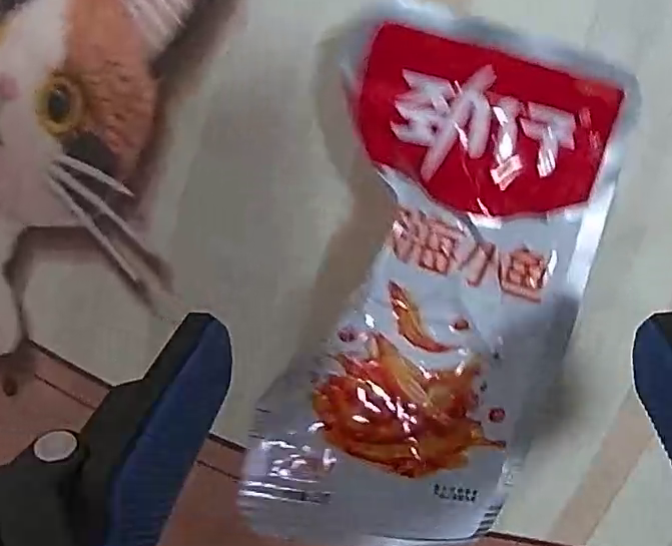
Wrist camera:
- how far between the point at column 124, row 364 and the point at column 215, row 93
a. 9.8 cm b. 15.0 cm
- a.
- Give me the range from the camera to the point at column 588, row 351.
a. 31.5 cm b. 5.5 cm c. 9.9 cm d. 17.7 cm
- d.
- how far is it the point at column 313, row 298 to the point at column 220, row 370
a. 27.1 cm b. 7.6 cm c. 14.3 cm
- b.
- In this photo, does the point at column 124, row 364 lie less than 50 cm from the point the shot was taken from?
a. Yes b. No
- a.
